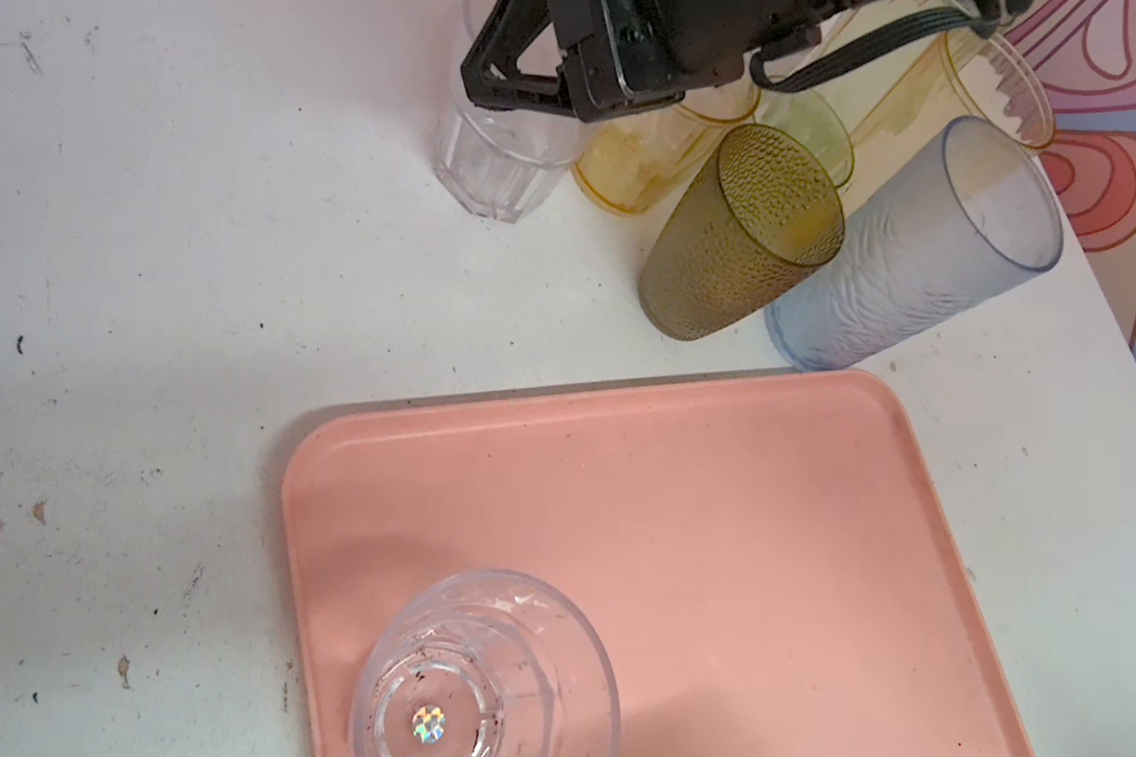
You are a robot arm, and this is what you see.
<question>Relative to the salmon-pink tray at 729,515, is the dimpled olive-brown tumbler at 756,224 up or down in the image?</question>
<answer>Up.</answer>
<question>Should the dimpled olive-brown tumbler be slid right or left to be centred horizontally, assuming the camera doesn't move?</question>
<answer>Left.</answer>
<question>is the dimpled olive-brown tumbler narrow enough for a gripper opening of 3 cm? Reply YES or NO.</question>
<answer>NO.</answer>
